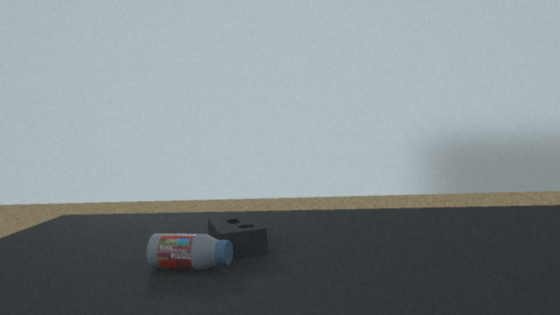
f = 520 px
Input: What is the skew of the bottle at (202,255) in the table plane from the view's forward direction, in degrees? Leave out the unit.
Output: 74
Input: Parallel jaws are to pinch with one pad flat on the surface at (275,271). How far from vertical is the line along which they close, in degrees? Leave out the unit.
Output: 0
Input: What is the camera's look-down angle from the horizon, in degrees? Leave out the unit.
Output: 6
